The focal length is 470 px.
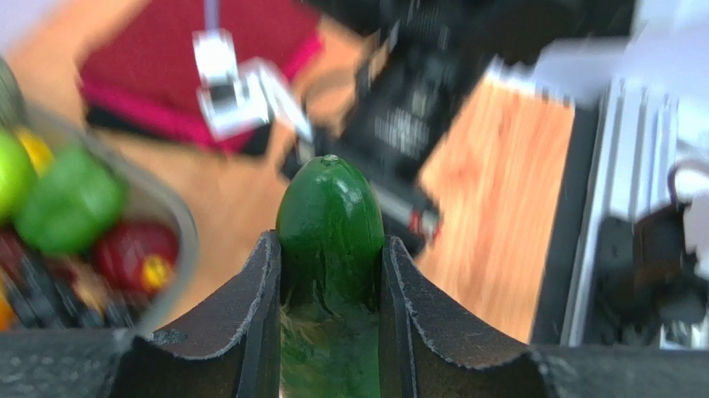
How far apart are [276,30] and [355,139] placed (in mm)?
376

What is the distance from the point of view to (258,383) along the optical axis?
0.259 feet

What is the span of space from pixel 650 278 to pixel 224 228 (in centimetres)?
39.5

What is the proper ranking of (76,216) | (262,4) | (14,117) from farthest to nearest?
(262,4) → (14,117) → (76,216)

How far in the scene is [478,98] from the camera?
24.24 inches

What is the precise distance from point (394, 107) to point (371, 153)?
0.03 metres

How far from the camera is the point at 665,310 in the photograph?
1.283 ft

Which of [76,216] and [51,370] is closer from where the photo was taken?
[51,370]

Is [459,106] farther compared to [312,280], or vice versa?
[459,106]

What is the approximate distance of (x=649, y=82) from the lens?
0.64 metres

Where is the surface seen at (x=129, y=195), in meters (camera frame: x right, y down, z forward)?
(-0.210, -0.004, 0.429)

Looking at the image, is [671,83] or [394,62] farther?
[671,83]

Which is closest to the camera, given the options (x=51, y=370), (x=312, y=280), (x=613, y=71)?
(x=51, y=370)

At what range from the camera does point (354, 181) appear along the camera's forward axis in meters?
0.13

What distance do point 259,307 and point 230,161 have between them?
469 mm

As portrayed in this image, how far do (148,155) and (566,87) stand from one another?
1.852ft

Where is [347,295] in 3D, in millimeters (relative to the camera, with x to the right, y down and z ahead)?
(-2, 26, 129)

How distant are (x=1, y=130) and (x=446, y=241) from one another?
0.44 meters

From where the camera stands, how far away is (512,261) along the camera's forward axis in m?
0.51

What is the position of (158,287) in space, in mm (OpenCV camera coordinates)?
(-173, 78, 409)

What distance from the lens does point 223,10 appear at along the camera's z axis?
58.8 cm

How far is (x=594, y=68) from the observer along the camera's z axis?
2.128 ft

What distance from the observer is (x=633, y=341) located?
465 mm
